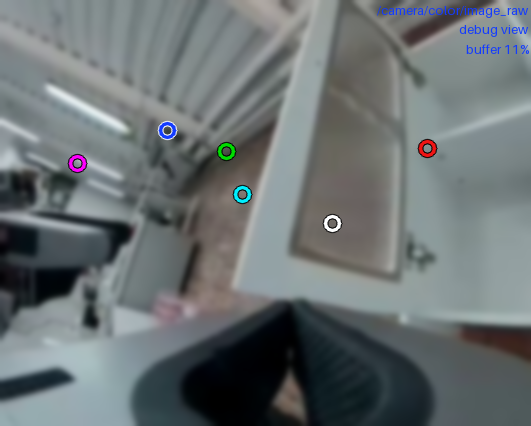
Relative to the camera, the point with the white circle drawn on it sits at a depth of twenty-nine centimetres.
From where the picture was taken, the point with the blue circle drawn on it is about three hundred ninety-one centimetres away.
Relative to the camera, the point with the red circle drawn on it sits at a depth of forty-two centimetres.
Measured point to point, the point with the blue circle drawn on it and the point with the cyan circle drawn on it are two hundred fifty-nine centimetres apart.
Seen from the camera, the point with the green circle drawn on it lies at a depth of three hundred ten centimetres.
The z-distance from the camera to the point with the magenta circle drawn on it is four hundred sixty-nine centimetres.
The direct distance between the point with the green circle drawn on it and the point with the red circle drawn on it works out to two hundred eighty-eight centimetres.
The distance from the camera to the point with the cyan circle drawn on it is two hundred fifteen centimetres.
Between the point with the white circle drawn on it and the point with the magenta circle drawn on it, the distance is six hundred fourteen centimetres.
